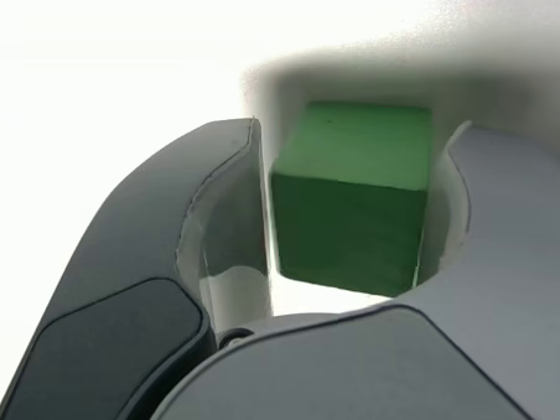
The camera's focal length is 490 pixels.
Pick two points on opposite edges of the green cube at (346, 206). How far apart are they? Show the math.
Physical size ≈ 5.3 cm
Endpoints: (340, 286), (355, 104)
Size in pixels = √((355 − 340)² + (286 − 104)²) = 183 px
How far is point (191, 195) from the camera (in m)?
0.092
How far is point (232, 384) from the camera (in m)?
0.057
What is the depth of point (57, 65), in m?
0.176
